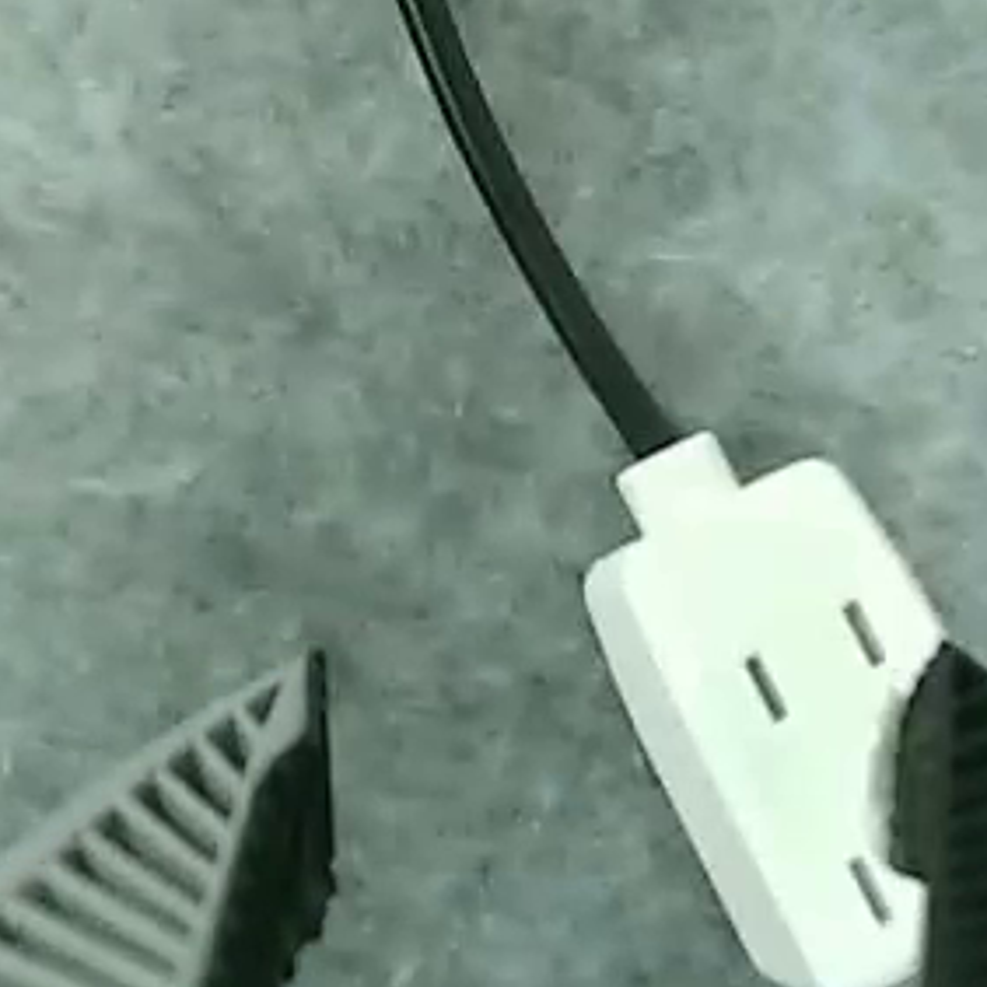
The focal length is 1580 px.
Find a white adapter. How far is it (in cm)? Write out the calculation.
Position in the image: (768, 635)
Edge pixels: (659, 778), (944, 636)
Span in the image = sqrt((944 - 659)^2 + (778 - 636)^2) = 318 px
Real span: about 3.3 cm
Distance = focal length * real span / span in the image = 1580 * 3.3 / 318 = 16.4 cm
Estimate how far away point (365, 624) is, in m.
0.169
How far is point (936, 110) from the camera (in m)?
0.197
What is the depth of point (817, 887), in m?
0.156
